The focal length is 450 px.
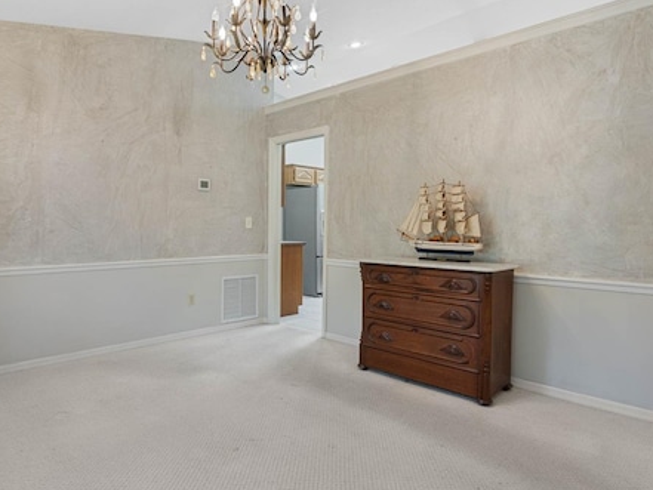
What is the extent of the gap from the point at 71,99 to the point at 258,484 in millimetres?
3420

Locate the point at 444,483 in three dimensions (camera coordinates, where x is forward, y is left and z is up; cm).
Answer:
(212, -54, -110)

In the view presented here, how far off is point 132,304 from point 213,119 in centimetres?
209

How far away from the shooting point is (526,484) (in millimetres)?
2137

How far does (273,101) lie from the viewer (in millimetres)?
5602

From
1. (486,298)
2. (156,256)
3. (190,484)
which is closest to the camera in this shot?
(190,484)

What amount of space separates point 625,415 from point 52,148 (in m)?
4.61

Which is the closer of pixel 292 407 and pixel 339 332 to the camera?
pixel 292 407

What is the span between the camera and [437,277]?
3.26 meters

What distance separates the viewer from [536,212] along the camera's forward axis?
3314mm

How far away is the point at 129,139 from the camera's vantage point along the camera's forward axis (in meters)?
4.06

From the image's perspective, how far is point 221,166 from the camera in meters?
4.78

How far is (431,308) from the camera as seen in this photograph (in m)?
3.30

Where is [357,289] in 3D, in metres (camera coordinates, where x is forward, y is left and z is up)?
(4.44, -0.29, -0.44)

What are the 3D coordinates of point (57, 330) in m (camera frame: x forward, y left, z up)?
(3.70, 2.32, -0.74)

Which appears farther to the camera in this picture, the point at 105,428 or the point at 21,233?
the point at 21,233

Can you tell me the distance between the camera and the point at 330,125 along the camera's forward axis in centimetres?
462

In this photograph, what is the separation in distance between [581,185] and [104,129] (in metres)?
3.83

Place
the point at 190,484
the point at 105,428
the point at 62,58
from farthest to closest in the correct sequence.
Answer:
the point at 62,58 → the point at 105,428 → the point at 190,484

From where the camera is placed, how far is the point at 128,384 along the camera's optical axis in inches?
128

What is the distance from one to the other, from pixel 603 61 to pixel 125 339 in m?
4.38

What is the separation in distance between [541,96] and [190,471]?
10.6 ft

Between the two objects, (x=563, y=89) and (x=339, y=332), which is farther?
(x=339, y=332)
